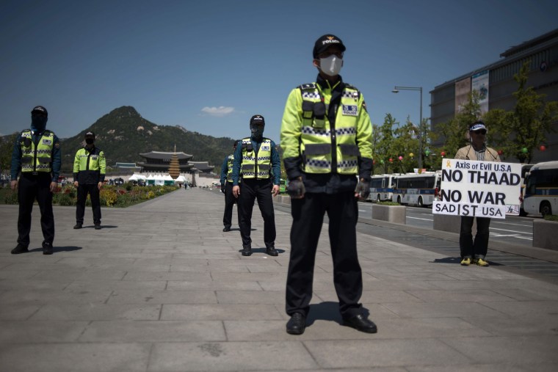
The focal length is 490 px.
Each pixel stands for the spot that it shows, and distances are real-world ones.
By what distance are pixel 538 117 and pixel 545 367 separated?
36.5 m

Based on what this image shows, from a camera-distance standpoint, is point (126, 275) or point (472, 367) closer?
point (472, 367)

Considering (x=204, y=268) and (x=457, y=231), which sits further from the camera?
(x=457, y=231)

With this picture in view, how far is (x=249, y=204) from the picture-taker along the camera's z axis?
7.63 metres

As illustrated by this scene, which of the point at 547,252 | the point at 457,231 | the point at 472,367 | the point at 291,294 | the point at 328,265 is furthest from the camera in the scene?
the point at 457,231

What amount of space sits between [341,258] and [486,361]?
122cm

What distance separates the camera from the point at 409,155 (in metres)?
53.2

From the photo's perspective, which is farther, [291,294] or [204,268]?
[204,268]

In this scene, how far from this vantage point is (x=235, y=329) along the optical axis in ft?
11.6

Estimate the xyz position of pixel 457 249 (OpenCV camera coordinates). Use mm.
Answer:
(3255, 1163, 8953)

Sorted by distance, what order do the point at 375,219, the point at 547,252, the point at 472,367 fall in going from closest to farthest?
the point at 472,367
the point at 547,252
the point at 375,219

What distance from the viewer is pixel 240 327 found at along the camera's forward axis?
3.61 meters

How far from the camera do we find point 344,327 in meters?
3.70

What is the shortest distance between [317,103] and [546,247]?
704 cm

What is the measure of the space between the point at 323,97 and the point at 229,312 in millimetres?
1884

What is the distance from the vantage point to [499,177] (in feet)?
24.0

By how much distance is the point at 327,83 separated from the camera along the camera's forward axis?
3822mm

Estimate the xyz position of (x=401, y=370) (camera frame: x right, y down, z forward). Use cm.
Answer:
(71, 106, 283)

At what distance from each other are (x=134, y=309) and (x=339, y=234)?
5.84 ft

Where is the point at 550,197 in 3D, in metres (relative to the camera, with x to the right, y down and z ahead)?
(13.01, 0.56, 23.58)

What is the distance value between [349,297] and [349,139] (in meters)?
1.21

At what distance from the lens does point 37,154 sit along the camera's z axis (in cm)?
702

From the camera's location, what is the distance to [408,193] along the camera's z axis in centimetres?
3916
